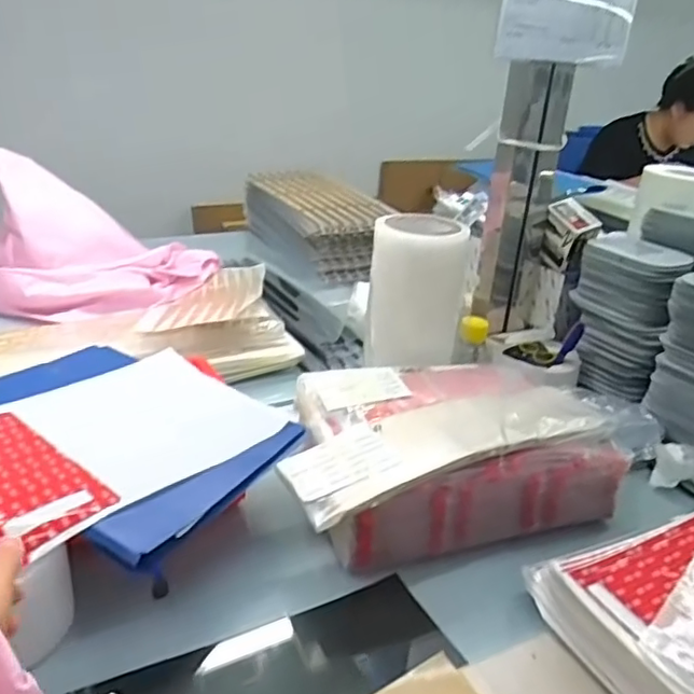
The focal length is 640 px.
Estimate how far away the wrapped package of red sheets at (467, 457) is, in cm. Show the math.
Edge pixels: (277, 467), (650, 454)
Physical size ≈ 40.3 cm
Apparent size = √((650 - 277)² + (467 - 454)²) = 373 px
Distance from the camera = focal length · physical size / apparent size = 640 · 40.3 / 373 = 69.1 cm
